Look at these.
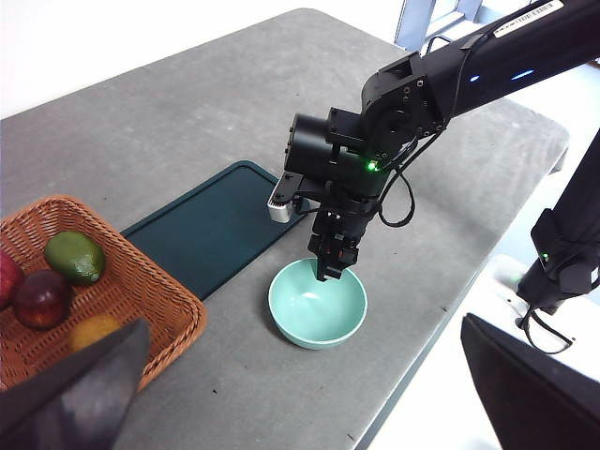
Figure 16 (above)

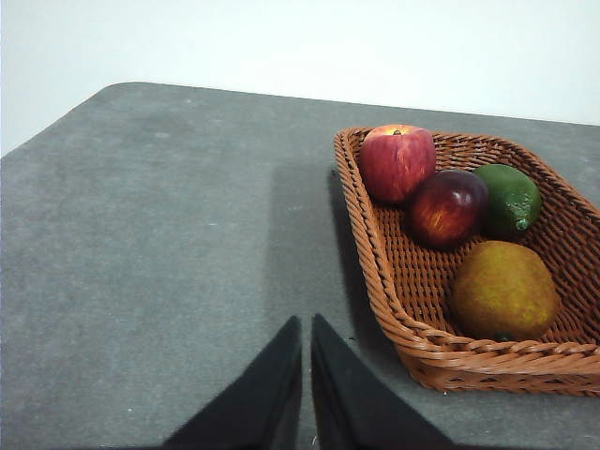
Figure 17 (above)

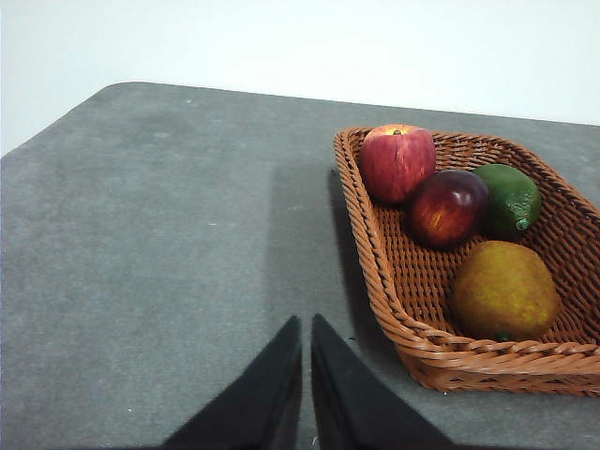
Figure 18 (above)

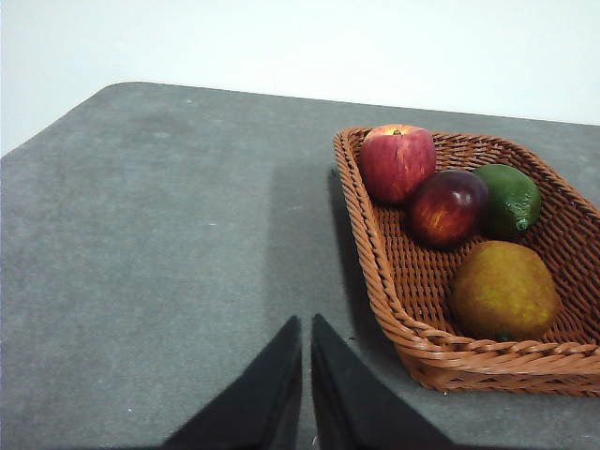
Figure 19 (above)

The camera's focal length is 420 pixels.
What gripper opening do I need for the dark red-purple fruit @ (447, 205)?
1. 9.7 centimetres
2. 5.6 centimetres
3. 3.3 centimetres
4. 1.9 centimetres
2. 5.6 centimetres
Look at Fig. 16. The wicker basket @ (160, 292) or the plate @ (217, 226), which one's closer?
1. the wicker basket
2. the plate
1. the wicker basket
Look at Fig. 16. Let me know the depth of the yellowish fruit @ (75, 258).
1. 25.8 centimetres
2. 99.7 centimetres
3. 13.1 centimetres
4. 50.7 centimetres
4. 50.7 centimetres
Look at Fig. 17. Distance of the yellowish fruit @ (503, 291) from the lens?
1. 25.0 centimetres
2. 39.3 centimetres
1. 25.0 centimetres
